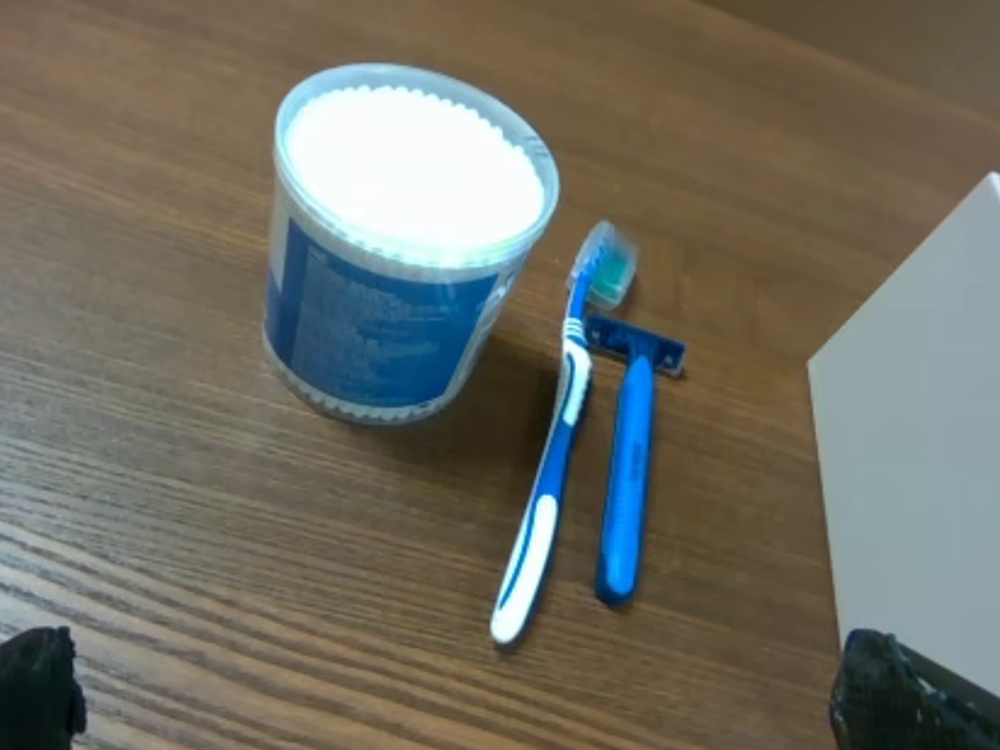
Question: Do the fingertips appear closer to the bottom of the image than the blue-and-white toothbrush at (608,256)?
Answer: Yep.

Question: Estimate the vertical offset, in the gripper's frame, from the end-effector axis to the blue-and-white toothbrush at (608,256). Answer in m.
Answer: Down by 0.024 m.

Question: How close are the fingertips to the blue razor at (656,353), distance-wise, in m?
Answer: 0.230 m.

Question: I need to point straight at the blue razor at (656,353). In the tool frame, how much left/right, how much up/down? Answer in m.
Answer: Right by 0.076 m, down by 0.050 m.

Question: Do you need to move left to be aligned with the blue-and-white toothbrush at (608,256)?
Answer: Nope.

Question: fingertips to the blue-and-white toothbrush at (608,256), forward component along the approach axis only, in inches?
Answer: 10.0 in.

